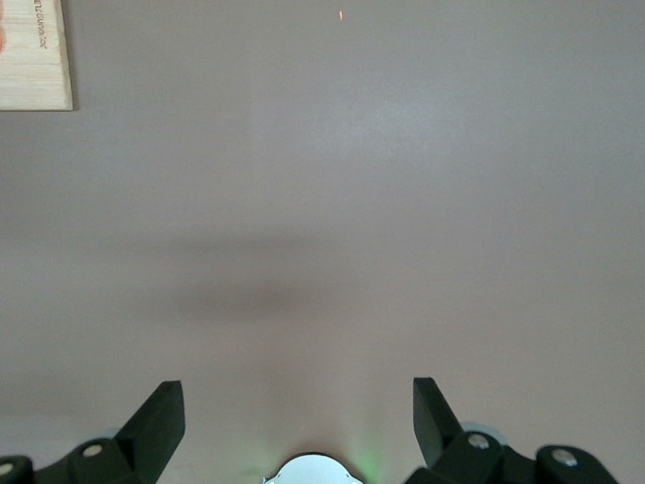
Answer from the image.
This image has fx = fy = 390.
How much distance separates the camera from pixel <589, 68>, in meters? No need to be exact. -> 0.58 m
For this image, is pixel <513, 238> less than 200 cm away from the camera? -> Yes
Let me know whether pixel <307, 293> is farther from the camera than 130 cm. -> No
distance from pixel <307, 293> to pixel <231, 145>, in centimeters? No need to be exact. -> 27 cm
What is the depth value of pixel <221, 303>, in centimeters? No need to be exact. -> 66 cm
